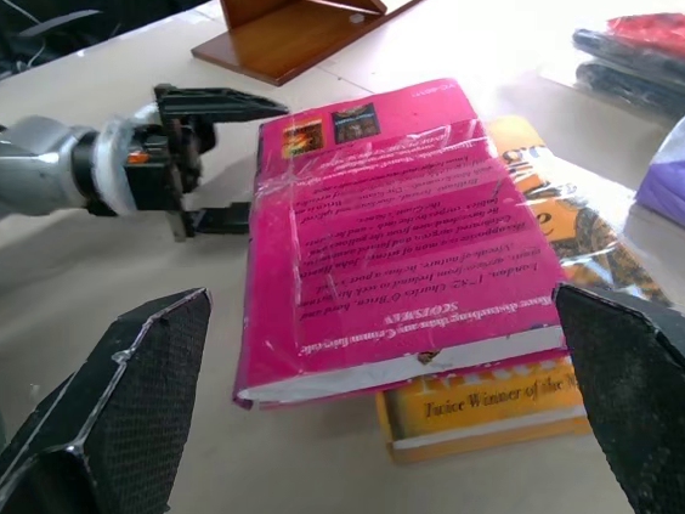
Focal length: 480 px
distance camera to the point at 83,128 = 0.31 metres.
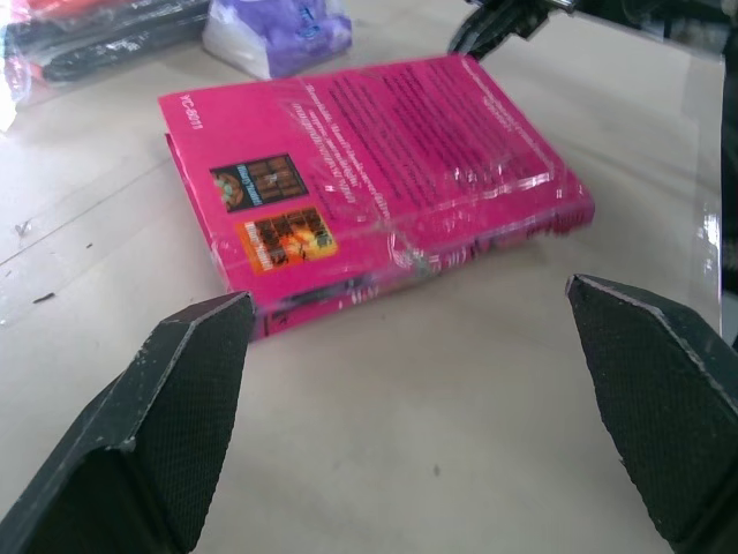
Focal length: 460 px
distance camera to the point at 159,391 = 0.06 metres.
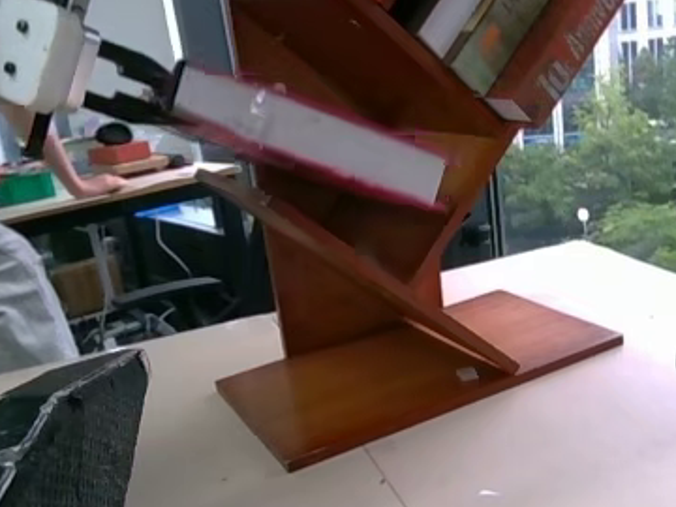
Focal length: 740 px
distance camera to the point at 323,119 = 0.40 metres.
